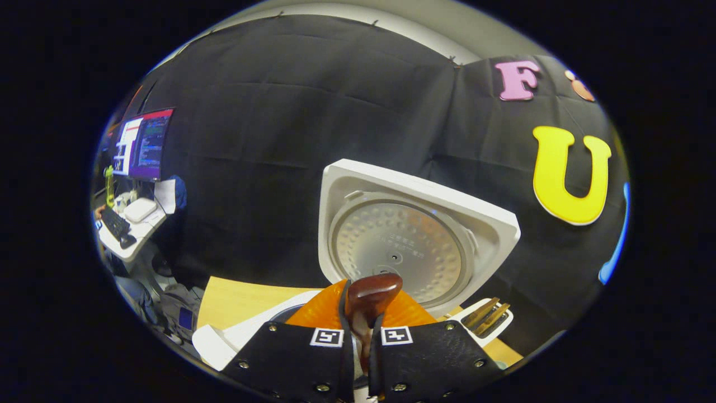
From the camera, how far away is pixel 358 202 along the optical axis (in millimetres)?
194

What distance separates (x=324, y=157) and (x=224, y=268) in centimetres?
102.6

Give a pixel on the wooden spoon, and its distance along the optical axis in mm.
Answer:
(369,296), 82 mm

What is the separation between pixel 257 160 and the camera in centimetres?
73.8

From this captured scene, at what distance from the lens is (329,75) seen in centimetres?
64.8

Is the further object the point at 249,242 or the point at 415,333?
the point at 249,242

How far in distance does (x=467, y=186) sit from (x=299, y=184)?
0.71m

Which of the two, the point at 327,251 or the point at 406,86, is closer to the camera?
the point at 327,251

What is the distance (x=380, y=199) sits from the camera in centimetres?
18.1

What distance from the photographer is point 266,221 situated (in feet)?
2.78

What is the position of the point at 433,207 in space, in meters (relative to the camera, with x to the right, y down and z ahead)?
(0.070, 0.003, 0.157)

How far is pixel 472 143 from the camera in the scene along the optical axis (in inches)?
20.02

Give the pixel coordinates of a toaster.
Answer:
(484,319)

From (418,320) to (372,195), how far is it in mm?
136

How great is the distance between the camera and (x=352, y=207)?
0.653 ft

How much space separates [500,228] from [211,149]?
1.05 metres

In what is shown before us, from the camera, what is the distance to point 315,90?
68.5 cm

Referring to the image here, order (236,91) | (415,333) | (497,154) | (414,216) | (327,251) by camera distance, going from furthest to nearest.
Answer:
1. (236,91)
2. (497,154)
3. (327,251)
4. (414,216)
5. (415,333)

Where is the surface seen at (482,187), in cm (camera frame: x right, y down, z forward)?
(38.9, -6.3, 46.3)
